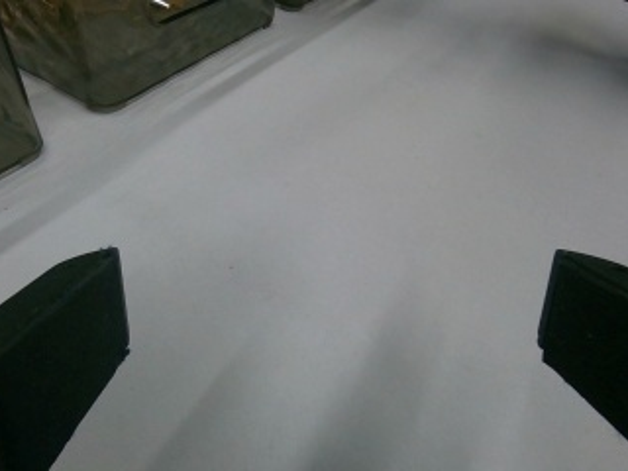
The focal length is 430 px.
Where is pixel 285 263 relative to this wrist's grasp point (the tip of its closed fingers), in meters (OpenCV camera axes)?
(-0.015, 0.003, 0.048)

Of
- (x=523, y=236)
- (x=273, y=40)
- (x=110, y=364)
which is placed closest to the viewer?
(x=110, y=364)

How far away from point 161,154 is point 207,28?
8.7 centimetres

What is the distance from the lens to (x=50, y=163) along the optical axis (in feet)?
0.56

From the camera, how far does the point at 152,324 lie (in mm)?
136

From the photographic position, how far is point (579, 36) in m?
0.38

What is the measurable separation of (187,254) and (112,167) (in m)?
0.06

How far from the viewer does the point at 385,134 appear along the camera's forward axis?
22.8 cm

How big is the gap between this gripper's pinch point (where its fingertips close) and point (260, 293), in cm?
4.7

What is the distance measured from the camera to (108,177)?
0.564 ft

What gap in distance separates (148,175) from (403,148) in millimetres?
127

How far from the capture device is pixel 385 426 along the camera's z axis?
0.13 metres

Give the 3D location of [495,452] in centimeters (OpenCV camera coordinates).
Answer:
(5.6, 6.7, 13.2)

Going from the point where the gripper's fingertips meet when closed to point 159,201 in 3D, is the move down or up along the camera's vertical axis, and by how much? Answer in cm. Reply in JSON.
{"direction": "up", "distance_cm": 2.1}

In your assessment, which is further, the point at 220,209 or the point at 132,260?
the point at 220,209

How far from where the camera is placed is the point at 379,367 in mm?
142

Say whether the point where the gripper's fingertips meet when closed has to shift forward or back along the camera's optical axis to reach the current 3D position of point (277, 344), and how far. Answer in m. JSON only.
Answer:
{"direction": "forward", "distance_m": 0.027}

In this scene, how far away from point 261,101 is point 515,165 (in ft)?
0.46

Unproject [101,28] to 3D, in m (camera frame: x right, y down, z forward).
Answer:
(-0.089, -0.086, 0.172)

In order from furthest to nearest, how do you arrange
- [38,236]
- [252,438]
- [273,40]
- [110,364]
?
[273,40] > [38,236] > [252,438] > [110,364]

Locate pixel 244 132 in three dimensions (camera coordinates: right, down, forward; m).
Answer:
(-0.034, -0.050, 0.207)

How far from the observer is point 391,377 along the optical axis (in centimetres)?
14.1

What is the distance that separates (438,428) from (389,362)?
0.96 inches

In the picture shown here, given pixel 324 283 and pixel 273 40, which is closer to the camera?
pixel 324 283

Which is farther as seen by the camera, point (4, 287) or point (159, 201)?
point (159, 201)

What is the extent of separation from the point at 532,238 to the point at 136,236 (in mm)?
171

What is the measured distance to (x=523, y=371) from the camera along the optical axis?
0.15 metres
